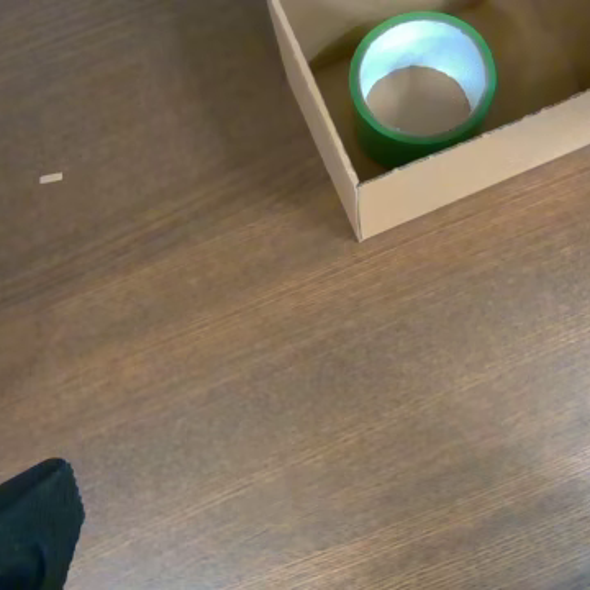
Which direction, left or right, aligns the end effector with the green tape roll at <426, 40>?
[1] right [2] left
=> [1]
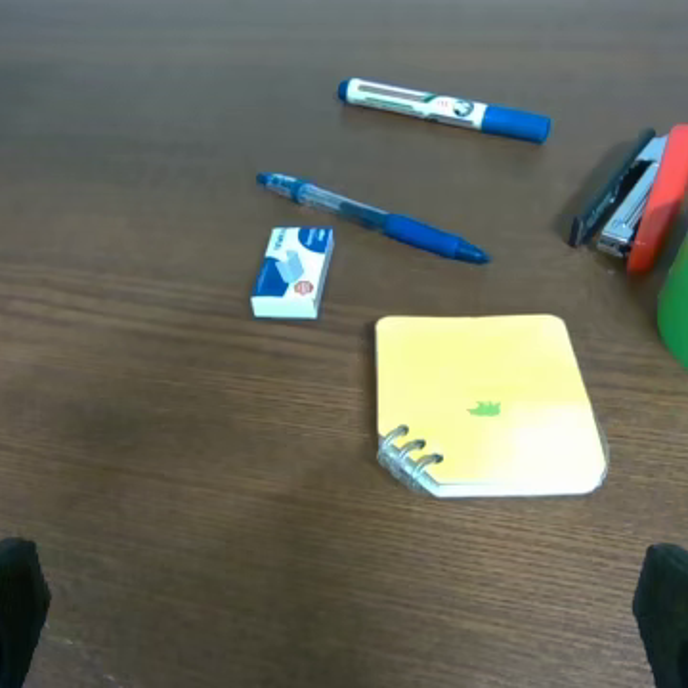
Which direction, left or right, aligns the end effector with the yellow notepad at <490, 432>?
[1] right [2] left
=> [1]
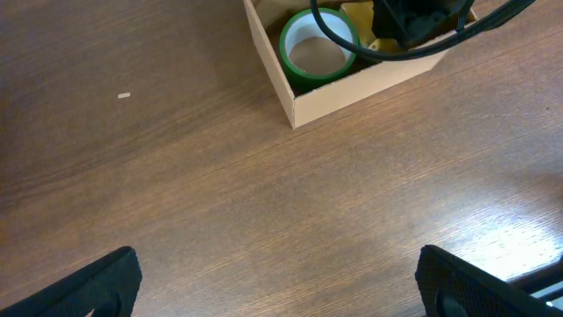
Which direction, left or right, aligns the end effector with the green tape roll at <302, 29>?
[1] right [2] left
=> [1]
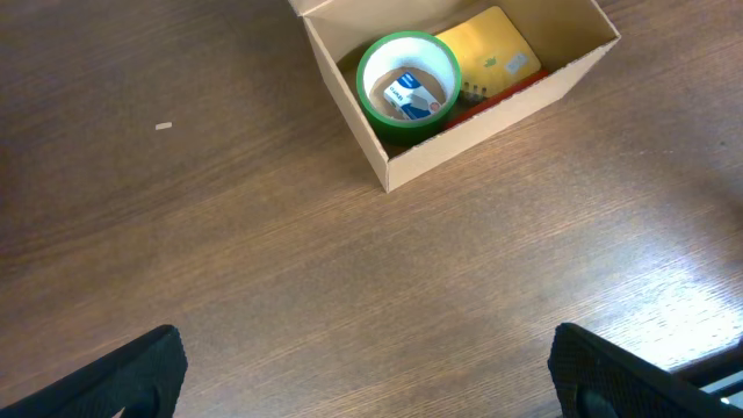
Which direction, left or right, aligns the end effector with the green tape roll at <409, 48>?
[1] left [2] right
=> [2]
